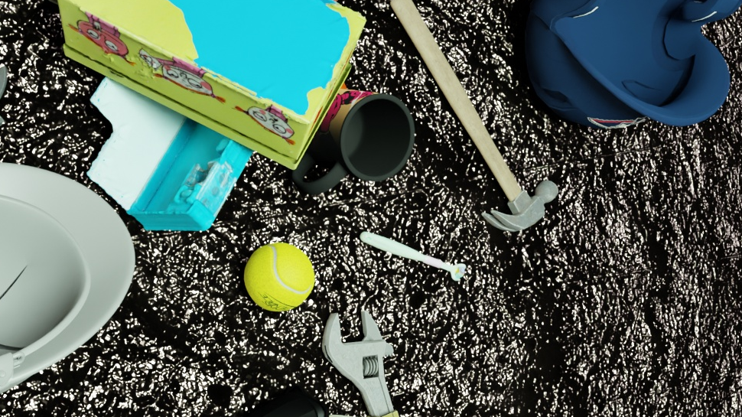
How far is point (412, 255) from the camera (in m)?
0.788
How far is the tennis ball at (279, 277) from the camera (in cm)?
66.7
